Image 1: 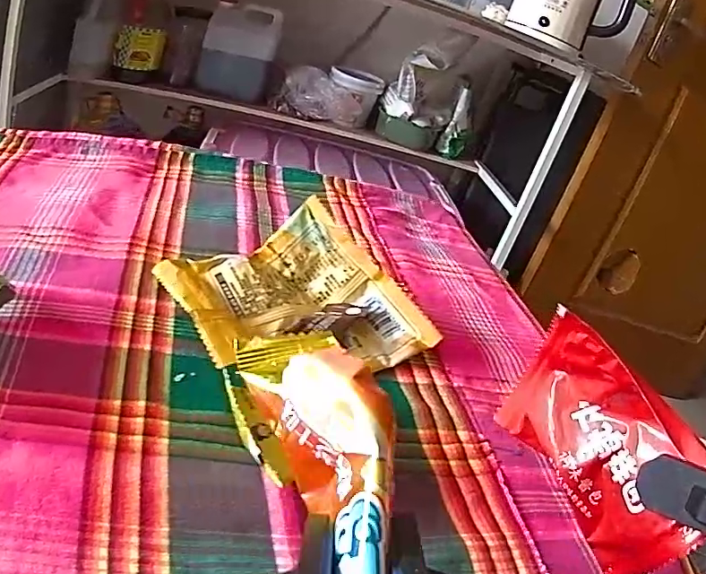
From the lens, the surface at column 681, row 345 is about 137.1 centimetres away.
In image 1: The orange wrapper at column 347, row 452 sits 10.7 centimetres from the camera.
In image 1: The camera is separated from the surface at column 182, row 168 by 43.1 centimetres.
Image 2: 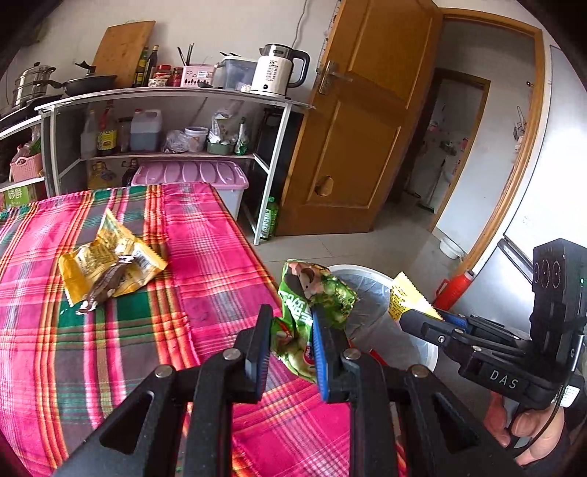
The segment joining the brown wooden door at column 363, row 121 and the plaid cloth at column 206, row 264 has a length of 114.8 centimetres.
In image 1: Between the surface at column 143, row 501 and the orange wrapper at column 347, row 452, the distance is 10.3 centimetres.
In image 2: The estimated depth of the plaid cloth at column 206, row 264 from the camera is 24.9 centimetres.
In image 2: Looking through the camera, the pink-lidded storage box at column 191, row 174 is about 91.6 centimetres away.
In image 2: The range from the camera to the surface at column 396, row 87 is 91.7 centimetres.
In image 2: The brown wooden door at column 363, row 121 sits 100.9 centimetres from the camera.
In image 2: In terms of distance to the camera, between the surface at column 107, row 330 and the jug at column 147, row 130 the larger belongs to the jug at column 147, row 130.
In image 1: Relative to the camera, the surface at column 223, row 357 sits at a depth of 23.8 centimetres.
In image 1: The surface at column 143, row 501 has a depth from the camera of 16.9 centimetres.
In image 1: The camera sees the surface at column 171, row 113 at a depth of 120.2 centimetres.
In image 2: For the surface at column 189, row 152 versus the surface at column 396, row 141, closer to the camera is the surface at column 189, row 152.
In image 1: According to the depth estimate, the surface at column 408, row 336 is 29.4 centimetres from the camera.
